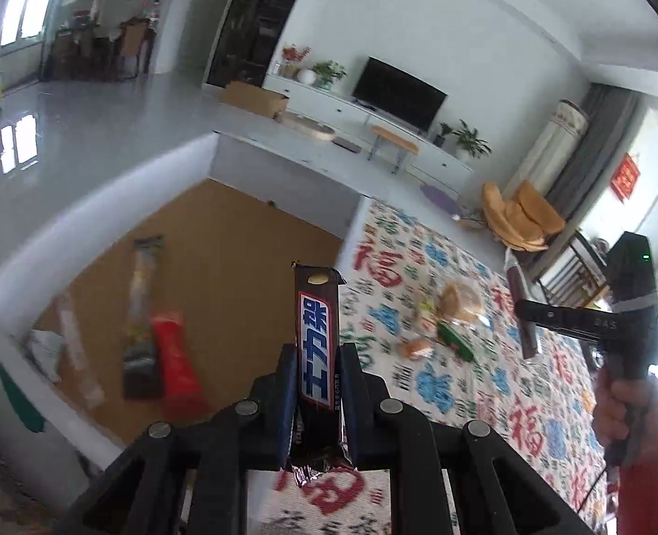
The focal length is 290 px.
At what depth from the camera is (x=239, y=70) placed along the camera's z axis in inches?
99.94

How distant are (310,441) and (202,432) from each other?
46mm

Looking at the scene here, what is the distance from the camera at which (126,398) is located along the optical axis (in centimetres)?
20.3

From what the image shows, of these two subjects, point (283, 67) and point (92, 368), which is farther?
point (283, 67)

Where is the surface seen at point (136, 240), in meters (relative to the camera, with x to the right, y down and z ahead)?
(-0.263, -0.040, 0.328)

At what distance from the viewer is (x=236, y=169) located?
488 mm

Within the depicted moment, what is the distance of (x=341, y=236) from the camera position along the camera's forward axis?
520 mm

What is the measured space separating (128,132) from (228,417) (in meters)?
2.296

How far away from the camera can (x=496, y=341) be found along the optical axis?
509mm

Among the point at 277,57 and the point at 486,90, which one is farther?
the point at 277,57

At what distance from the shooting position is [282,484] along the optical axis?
0.215 metres

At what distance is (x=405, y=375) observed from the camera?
14.53 inches

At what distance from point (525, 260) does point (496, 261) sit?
1.825 feet

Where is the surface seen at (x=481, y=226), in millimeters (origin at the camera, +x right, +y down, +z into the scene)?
(1340, -364, 2254)

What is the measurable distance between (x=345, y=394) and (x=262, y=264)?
33.8cm

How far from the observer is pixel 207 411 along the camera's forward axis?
0.778 ft

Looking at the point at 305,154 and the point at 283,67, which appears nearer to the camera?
the point at 305,154
